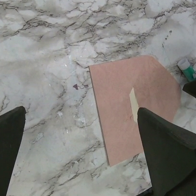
how much further forward from the jaw tips to the short pale strip at (133, 105)
Measure in centimeters. -> 10.4
How far away is the envelope at (122, 114) from the hand's fingertips, in centimeters? -> 17.6
